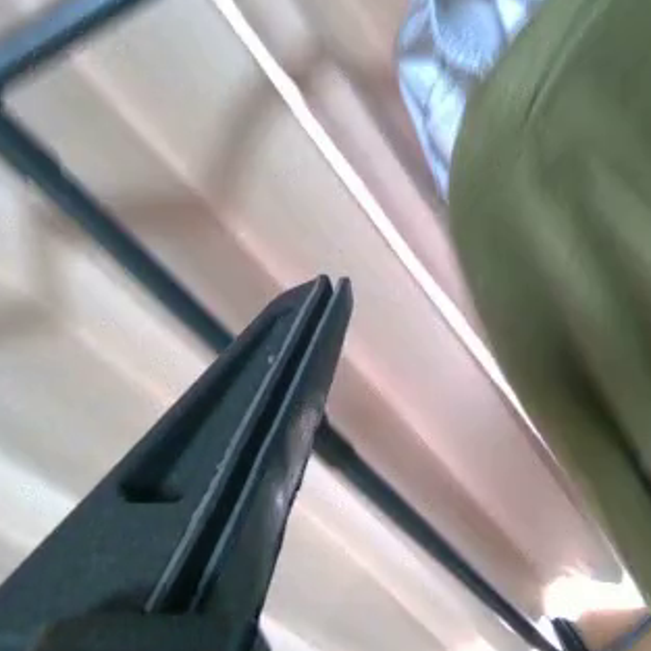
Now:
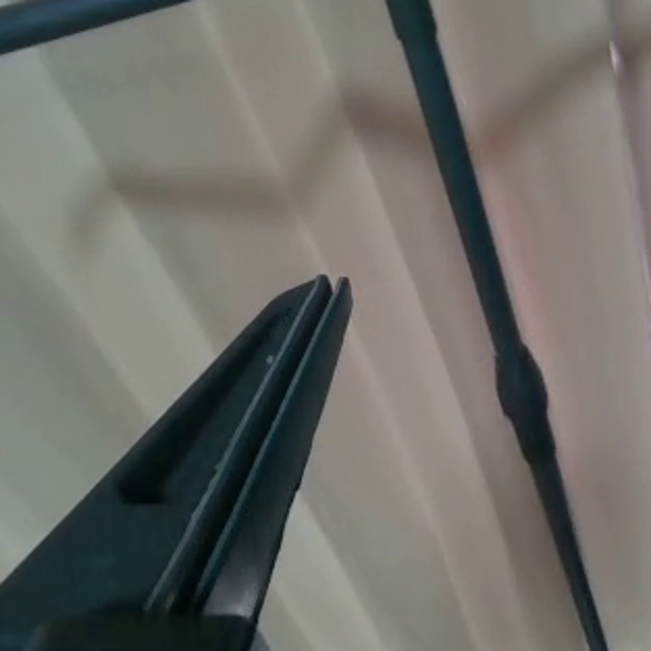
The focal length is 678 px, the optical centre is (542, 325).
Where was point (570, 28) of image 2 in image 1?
[230, 79]
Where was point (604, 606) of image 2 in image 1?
[512, 543]
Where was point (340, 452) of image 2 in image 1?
hidden
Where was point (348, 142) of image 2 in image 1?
[67, 245]
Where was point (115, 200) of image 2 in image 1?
out of view
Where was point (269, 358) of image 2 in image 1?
on the gripper
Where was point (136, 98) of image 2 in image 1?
out of view
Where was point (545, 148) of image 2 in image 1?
[262, 185]
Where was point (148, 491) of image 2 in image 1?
on the gripper
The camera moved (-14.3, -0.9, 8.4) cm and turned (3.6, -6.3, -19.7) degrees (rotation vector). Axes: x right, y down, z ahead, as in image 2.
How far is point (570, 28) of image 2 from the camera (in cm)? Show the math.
In image 1: (230, 79)
Lens distortion: small
With the camera's turn undone = (230, 79) rotated by (-3.6, 6.3, 19.7) degrees = (408, 61)
Shift in x = 408 - 570 = -162 px
Pixels from centre = 408 - 542 = -134 px
Depth = (focal length × move right - pixels from centre × move ahead) / shift = (678 × (-14.3) - (-134) × 8.4) / (-162) = (-9695.4 - (-1125.6)) / (-162) = -8569.8 / (-162) = 52.9 cm
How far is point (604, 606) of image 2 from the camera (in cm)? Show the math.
In image 1: (512, 543)
Lens distortion: small
With the camera's turn undone = (512, 543) rotated by (-3.6, 6.3, 19.7) degrees = (505, 578)
Shift in x = 505 - 604 = -99 px
Pixels from centre = 505 - 542 = -37 px
Depth = (focal length × move right - pixels from centre × move ahead) / shift = (678 × (-14.3) - (-37) × 8.4) / (-99) = (-9695.4 - (-310.8)) / (-99) = -9384.6 / (-99) = 94.8 cm
